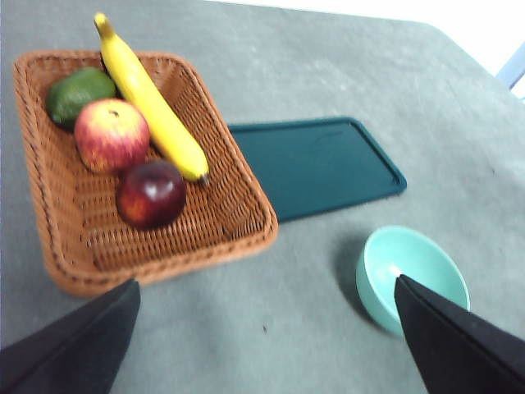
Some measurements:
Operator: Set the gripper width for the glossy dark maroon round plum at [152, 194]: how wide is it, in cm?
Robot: 6.2 centimeters
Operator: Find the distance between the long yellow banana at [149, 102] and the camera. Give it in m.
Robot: 0.413 meters
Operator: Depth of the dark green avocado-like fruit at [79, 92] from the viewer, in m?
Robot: 0.383 meters
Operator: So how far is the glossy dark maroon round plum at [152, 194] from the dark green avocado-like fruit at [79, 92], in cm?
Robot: 14.9 centimeters
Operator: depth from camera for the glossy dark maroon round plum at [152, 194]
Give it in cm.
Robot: 32.9 centimeters
